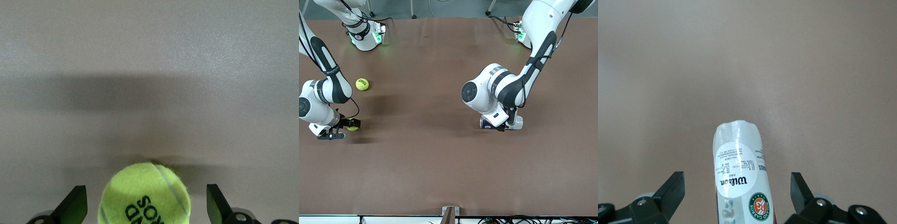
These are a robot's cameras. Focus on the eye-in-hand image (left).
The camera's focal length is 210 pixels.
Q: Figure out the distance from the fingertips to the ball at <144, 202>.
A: 36 mm.
